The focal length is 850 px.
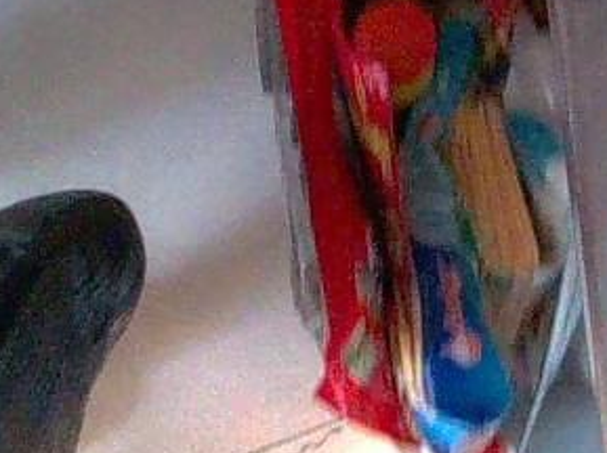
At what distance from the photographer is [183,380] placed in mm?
655

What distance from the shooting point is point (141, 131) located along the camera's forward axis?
0.608 m

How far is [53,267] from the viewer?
0.256ft

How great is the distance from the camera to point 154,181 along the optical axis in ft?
2.021

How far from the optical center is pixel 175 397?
65.7 cm

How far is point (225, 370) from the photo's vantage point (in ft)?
2.157

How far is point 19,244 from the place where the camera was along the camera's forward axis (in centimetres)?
7.7

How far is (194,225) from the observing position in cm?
62.7

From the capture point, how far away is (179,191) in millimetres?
620

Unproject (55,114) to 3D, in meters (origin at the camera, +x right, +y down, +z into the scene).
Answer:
(-0.174, -0.080, 0.599)
